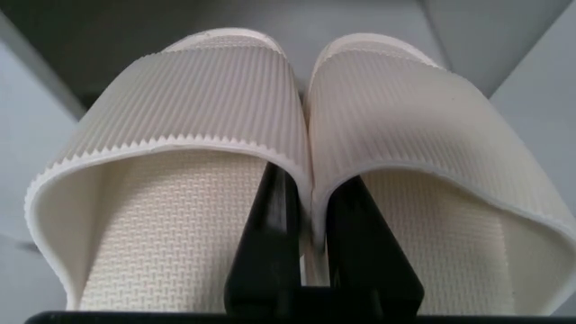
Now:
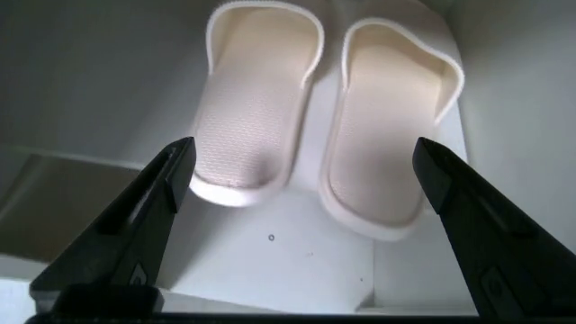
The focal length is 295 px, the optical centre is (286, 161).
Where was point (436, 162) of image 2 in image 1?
on the gripper
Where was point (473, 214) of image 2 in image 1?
on the gripper
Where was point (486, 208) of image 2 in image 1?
on the gripper
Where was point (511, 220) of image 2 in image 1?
on the gripper
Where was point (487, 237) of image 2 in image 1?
on the gripper
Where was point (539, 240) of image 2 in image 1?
on the gripper
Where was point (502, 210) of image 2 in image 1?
on the gripper
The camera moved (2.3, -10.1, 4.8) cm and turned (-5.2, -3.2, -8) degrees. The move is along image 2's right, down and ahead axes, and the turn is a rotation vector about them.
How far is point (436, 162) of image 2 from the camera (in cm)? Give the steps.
In image 1: it moves with the camera, so can't triangulate
Estimated depth: about 10.3 cm
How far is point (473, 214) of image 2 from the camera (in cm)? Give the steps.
In image 1: it moves with the camera, so can't triangulate
Estimated depth: about 8.5 cm
